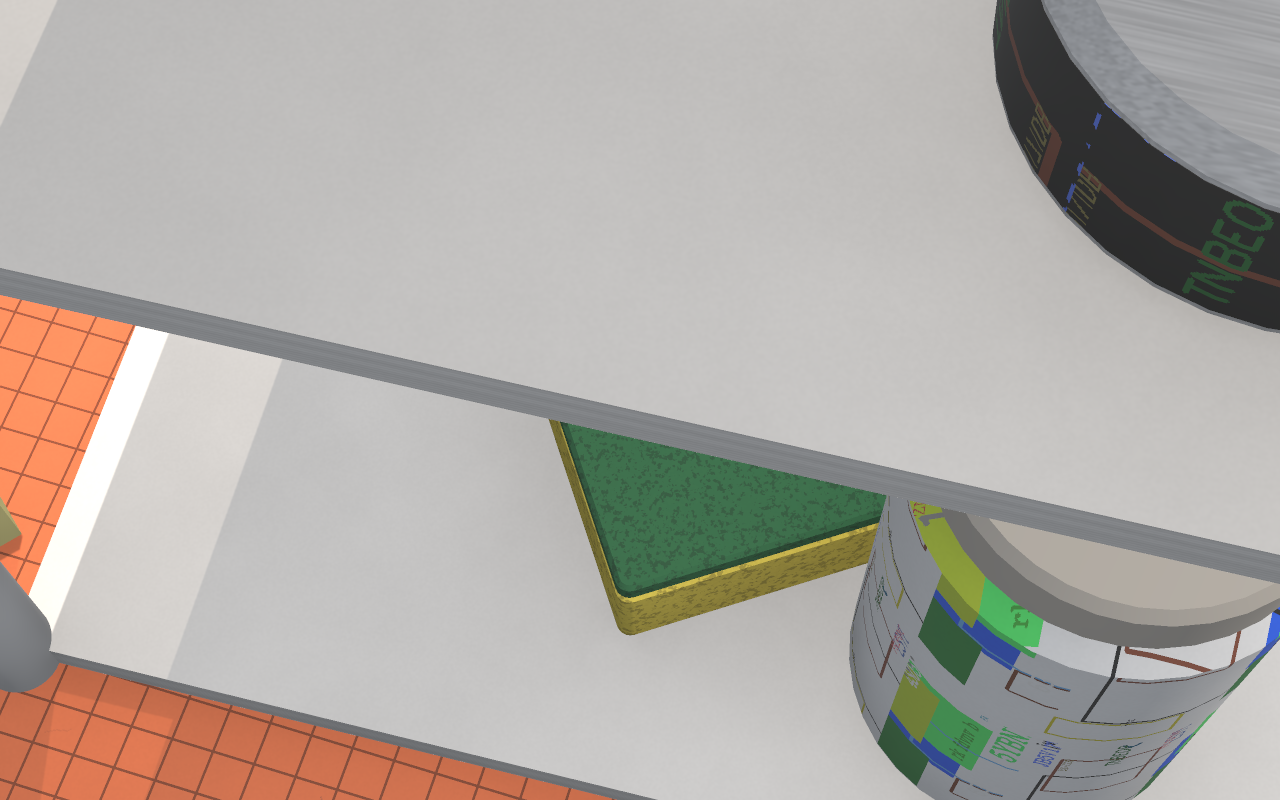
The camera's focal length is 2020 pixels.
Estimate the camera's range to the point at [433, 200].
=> 269 millimeters.
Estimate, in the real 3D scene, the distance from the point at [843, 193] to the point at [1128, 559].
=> 86 millimeters.
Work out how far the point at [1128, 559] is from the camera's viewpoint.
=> 316 millimeters.
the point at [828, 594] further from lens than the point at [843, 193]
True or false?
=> True.
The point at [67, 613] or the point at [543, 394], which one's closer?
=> The point at [543, 394].
